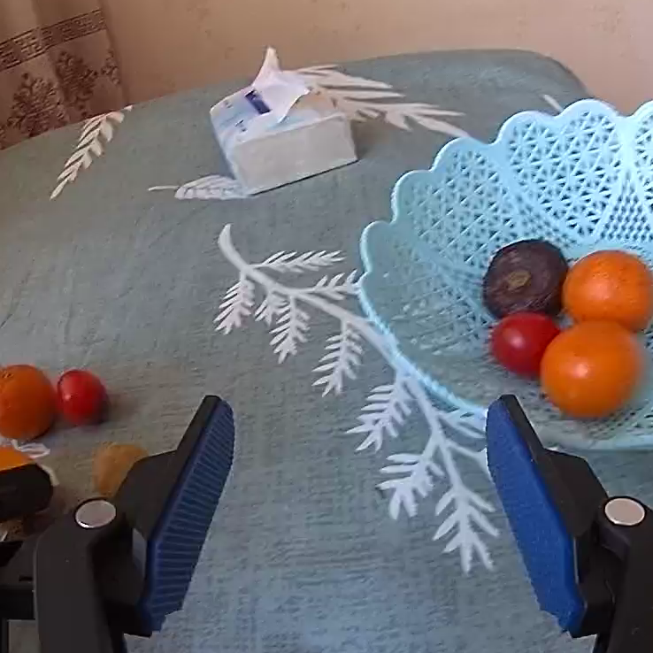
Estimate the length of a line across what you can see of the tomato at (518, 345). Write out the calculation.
Physical size: about 2.5 cm
Endpoints: (507, 370), (534, 312)
Size in the image = sqrt((534 - 507)^2 + (370 - 312)^2) = 64 px
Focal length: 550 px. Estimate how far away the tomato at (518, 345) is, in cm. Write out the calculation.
Distance from the camera = focal length * physical size / size in the image = 550 * 2.5 / 64 = 21.5 cm
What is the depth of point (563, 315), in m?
0.224
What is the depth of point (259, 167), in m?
0.387
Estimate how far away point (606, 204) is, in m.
0.270
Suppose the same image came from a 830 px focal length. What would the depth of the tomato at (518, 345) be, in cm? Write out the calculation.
Distance from the camera = focal length * physical size / size in the image = 830 * 2.5 / 64 = 32.4 cm
